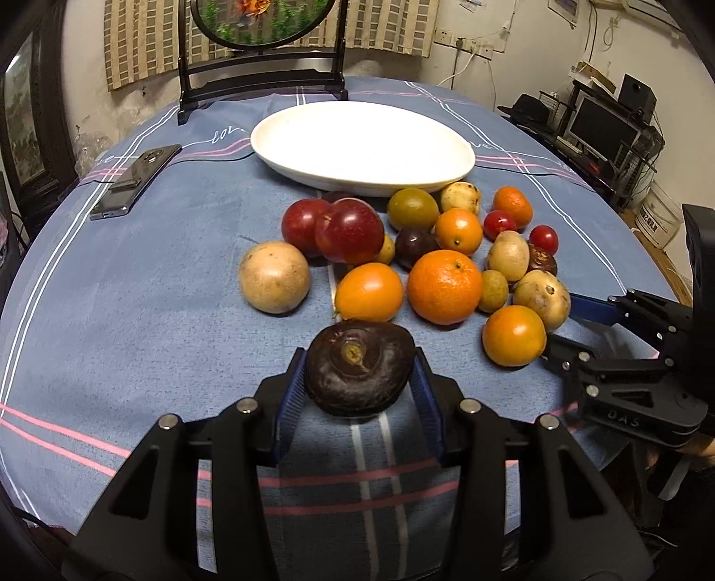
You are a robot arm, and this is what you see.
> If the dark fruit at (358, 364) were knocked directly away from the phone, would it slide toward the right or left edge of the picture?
right
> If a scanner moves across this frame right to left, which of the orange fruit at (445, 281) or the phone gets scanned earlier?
the orange fruit
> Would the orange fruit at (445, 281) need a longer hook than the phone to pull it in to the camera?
no
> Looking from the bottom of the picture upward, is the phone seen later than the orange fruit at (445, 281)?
yes
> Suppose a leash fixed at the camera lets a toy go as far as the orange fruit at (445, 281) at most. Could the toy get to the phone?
no
